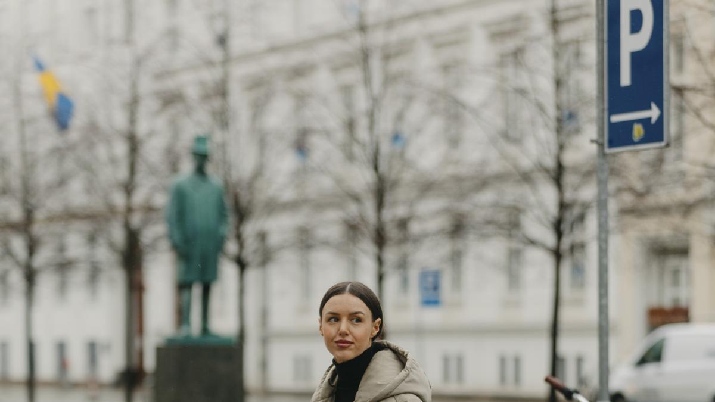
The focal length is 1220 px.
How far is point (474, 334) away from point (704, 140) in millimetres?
10373

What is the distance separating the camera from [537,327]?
3098 centimetres

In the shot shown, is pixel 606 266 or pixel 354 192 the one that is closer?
pixel 606 266

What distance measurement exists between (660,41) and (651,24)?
0.37 ft

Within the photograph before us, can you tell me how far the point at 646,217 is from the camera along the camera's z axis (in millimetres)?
20828

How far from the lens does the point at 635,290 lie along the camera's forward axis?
95.2 feet

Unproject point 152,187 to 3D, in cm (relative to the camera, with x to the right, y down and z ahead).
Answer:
(-418, -28, 2480)

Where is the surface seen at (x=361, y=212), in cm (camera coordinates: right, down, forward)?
(7, 22, 2253)

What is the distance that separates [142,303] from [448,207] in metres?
23.0

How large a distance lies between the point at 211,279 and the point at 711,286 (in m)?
15.1

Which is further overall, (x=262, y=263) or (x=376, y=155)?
(x=262, y=263)

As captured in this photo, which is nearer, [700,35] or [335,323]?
[335,323]

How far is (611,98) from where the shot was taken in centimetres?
695

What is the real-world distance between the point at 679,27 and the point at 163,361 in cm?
816

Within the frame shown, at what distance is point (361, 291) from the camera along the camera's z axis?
12.1 ft

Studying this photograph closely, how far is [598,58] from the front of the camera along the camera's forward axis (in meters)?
7.14

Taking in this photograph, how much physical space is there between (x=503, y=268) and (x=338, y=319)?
75.4ft

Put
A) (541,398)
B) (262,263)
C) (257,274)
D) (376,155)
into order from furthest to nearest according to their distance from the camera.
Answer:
(257,274)
(541,398)
(262,263)
(376,155)

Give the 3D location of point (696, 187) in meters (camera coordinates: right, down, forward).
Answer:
(5.02, -0.19, 18.03)

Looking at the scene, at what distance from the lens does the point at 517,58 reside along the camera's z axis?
726 inches

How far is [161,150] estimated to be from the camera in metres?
25.1

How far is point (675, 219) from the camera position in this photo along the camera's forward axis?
24156 mm

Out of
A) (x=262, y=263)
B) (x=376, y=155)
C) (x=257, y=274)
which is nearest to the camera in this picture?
(x=376, y=155)
